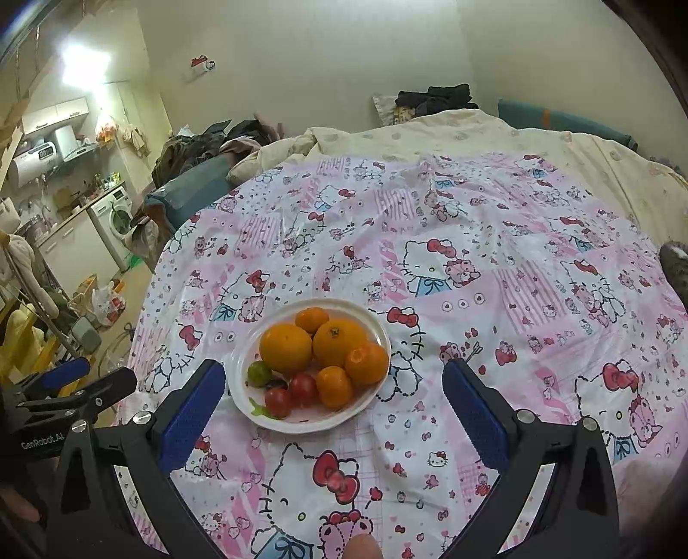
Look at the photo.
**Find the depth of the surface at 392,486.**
Around 176 millimeters.

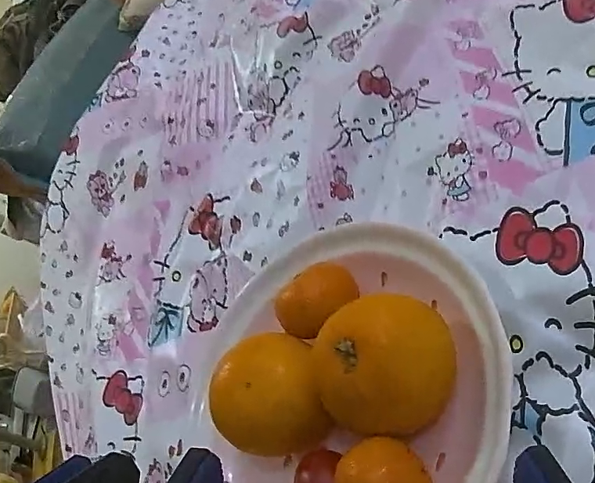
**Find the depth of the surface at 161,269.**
Around 409 millimeters.

